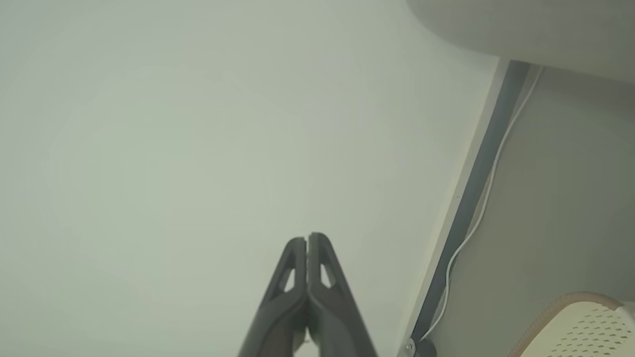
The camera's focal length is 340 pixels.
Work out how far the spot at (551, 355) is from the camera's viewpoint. 41 centimetres or so.
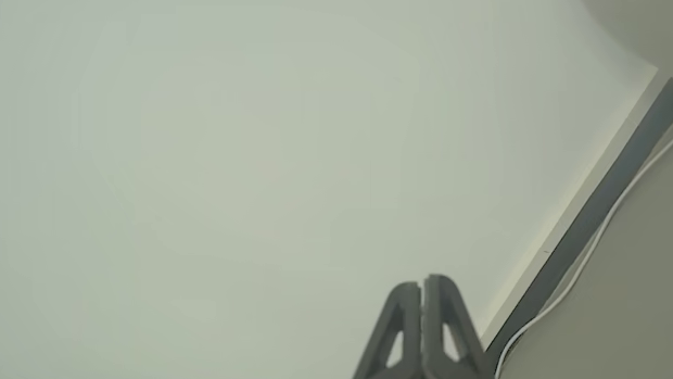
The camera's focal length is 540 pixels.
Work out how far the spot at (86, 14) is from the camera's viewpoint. 57 centimetres or so.
